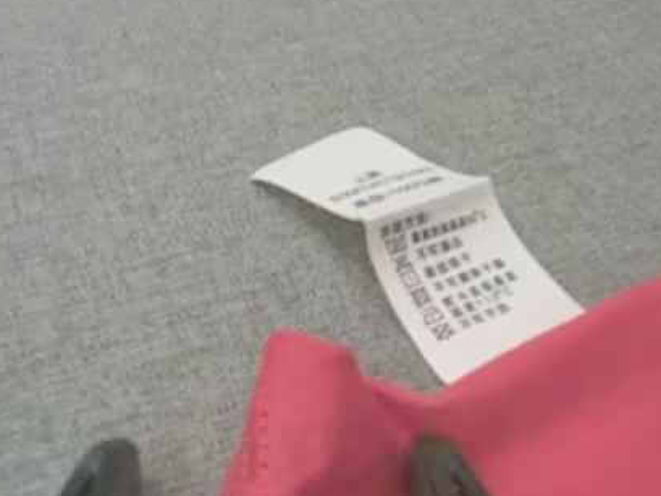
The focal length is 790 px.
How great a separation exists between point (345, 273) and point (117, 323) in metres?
0.039

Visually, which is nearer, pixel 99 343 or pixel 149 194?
pixel 99 343

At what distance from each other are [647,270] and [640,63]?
0.065 meters

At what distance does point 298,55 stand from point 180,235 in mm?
60

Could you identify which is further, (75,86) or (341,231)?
(75,86)

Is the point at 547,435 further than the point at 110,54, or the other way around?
the point at 110,54

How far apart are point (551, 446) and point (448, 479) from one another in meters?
0.023

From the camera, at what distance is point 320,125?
0.539 feet

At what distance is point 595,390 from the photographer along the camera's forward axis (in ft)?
0.374

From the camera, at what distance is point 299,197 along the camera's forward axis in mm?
146

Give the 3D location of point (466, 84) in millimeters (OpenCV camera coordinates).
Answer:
(28, -33, 176)

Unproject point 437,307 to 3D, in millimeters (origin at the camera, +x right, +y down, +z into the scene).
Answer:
(17, 10, 128)

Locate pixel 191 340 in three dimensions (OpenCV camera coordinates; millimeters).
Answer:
(-22, 15, 124)

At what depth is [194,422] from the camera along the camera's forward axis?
0.113 metres

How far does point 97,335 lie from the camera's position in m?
0.125

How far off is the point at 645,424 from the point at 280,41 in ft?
0.388

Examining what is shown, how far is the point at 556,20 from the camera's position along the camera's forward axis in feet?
0.640

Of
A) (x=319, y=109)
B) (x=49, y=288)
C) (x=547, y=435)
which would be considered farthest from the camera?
(x=319, y=109)

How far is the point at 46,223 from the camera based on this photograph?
14.3 cm

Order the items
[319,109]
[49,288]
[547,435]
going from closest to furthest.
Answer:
[547,435] → [49,288] → [319,109]

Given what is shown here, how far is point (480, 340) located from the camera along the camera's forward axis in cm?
12.3

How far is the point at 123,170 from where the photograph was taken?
15.4 centimetres

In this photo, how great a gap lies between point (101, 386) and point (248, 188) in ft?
0.163
